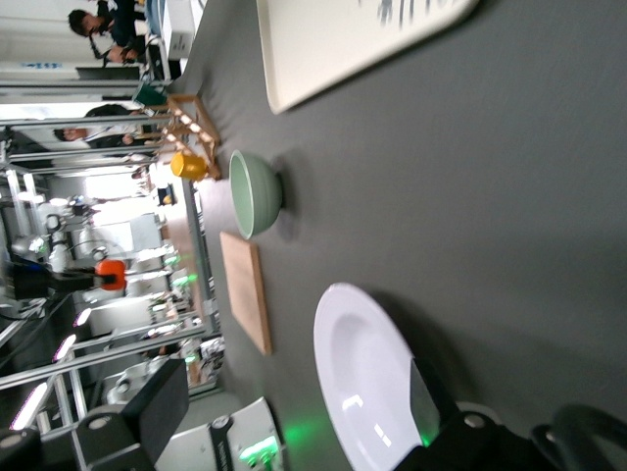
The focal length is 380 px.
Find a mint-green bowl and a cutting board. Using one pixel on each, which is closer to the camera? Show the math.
Mint-green bowl: at (256, 183), depth ≈ 53.4 cm
Cutting board: at (242, 267), depth ≈ 86.3 cm
Comparison: 53.4 < 86.3
Closer to the camera: mint-green bowl
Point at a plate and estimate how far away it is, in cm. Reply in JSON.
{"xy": [364, 355], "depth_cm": 40.3}
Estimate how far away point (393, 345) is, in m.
0.295
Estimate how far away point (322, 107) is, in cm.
41.5
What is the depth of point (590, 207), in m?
0.181
